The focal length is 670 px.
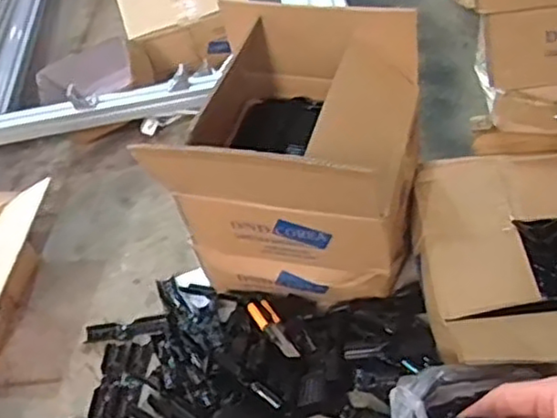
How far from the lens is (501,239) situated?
3.101 feet

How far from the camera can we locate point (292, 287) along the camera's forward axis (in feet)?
3.46

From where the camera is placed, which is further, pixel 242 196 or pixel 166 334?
pixel 166 334

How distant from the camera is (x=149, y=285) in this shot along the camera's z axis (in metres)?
1.20

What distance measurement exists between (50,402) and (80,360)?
74 millimetres

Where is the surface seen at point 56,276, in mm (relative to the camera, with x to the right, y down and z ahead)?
(-389, 121, 1279)

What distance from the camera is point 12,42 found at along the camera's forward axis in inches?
64.60

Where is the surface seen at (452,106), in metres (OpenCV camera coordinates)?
(0.368, -0.217, 1.377)

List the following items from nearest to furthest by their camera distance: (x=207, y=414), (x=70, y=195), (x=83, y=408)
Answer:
(x=207, y=414), (x=83, y=408), (x=70, y=195)

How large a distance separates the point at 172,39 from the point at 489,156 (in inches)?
30.34

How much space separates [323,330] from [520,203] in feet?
1.20

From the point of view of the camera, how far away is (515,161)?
105.7 centimetres

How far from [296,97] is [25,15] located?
95.5 centimetres

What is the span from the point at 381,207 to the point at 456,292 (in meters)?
0.16

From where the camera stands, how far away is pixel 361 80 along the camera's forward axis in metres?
0.94

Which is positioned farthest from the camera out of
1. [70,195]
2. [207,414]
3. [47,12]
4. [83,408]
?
[47,12]

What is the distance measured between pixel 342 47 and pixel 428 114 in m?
0.41

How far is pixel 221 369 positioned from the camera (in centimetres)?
99.6

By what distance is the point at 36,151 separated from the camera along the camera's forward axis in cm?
155.9

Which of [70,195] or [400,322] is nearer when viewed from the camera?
[400,322]

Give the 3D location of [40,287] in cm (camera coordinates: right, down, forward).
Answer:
(-41.3, 13.9, 126.8)

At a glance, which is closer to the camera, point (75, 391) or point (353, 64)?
point (353, 64)

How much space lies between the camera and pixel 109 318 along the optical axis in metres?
1.17
